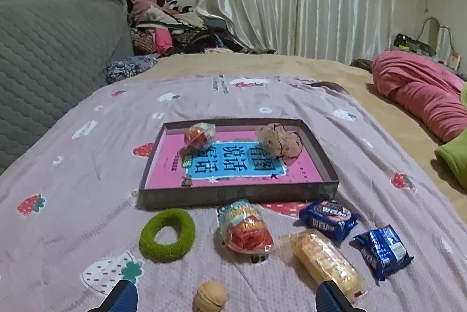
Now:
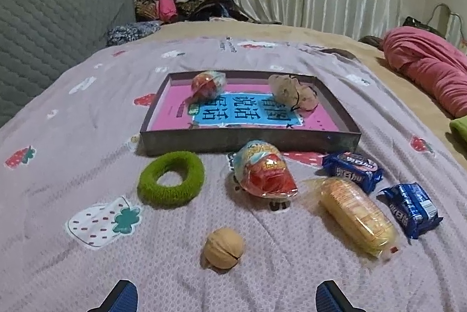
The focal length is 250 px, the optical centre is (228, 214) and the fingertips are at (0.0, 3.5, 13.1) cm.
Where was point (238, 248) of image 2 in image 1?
[221, 298]
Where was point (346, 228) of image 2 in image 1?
[315, 277]
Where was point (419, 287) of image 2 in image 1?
out of view
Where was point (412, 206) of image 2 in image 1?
[380, 251]
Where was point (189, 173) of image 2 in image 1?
[182, 232]
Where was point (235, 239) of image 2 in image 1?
[219, 292]
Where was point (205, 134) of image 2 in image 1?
[196, 190]
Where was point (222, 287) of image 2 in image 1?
out of view
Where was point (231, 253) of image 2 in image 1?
[215, 303]
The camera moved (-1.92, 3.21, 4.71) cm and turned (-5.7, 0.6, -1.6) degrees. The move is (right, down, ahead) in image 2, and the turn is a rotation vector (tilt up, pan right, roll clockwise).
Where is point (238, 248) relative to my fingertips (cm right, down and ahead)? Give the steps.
Same point in image 1: (221, 298)
Lens distortion: too large to triangulate
Depth by eye ~ 19.8 cm
Right of the camera = (x - centre x) * depth / focal length = (238 - 228) * 19.8 / 250 = 0.8 cm
Down from the camera = (y - centre y) * depth / focal length = (248 - 214) * 19.8 / 250 = 2.7 cm
From the fingertips = (right, down, depth) - fingertips = (0.8, 2.7, 19.8) - (0.0, 3.5, 13.1) = (0.8, -0.8, 6.7) cm
Between the fingers? no
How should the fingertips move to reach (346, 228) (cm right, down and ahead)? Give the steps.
Same point in image 1: (315, 277)
Lens distortion: too large to triangulate
Depth by eye ~ 20.9 cm
Right of the camera ~ 10.7 cm
Down from the camera ~ 1.3 cm
From the fingertips = (right, down, depth) - fingertips = (10.7, 1.3, 20.9) - (0.0, 3.5, 13.1) = (10.7, -2.2, 7.8) cm
Between the fingers? no
